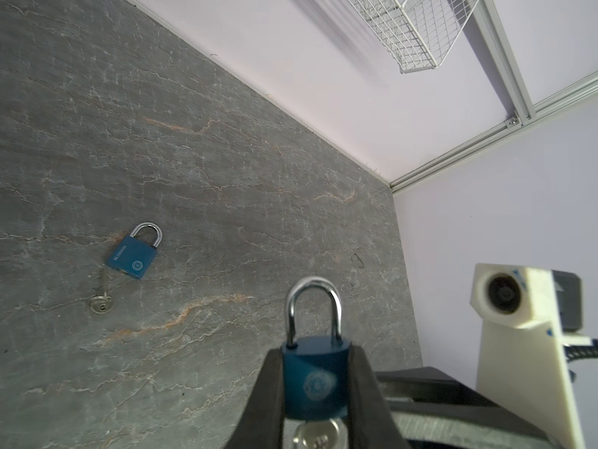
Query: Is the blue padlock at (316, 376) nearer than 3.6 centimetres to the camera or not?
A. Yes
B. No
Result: B
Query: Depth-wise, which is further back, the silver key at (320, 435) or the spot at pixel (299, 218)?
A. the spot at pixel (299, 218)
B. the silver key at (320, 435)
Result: A
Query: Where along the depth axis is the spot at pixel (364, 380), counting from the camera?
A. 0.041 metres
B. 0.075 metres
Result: B
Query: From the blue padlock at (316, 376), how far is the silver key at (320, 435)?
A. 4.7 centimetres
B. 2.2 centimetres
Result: B
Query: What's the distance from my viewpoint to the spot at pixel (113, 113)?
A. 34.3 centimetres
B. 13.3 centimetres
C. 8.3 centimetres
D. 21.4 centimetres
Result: A
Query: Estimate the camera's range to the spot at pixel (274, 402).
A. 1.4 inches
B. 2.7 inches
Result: B
